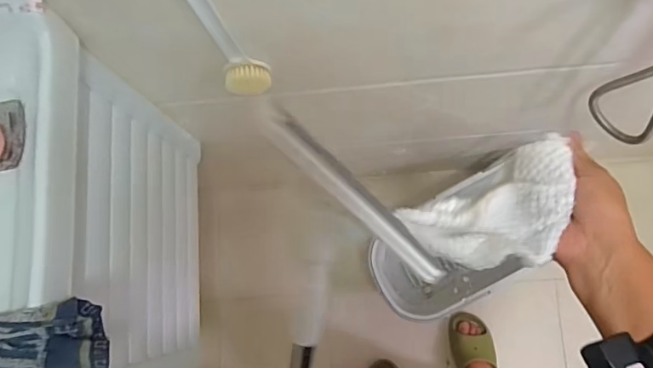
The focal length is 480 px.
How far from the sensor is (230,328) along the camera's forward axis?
1298mm

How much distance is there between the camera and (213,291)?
1278 millimetres

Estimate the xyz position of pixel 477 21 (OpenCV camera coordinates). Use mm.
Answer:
(200, -211, 633)

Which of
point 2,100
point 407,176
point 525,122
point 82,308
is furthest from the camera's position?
point 407,176

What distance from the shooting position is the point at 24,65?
1.839ft

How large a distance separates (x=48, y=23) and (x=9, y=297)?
0.982 feet

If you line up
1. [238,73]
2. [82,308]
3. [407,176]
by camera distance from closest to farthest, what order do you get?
[82,308] < [238,73] < [407,176]

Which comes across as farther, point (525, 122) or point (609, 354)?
point (525, 122)

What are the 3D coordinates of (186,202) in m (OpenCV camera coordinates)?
(-0.259, 0.037, 0.914)

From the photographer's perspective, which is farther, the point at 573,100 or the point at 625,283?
the point at 573,100

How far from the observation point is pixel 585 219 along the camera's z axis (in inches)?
14.78

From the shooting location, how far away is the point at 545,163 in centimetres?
39.6

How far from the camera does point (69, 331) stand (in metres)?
0.491

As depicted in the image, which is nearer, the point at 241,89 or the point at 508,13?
the point at 508,13

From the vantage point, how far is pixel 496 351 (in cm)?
118.6

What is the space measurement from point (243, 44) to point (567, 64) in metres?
0.488

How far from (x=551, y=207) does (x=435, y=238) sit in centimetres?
9.8

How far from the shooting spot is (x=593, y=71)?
0.754 metres

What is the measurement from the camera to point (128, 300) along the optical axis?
683mm

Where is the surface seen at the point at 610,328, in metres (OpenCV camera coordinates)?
(0.215, 0.110, 0.345)

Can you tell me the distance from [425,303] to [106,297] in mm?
869

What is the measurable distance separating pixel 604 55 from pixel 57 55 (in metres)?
0.735

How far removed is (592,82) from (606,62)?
0.178 feet
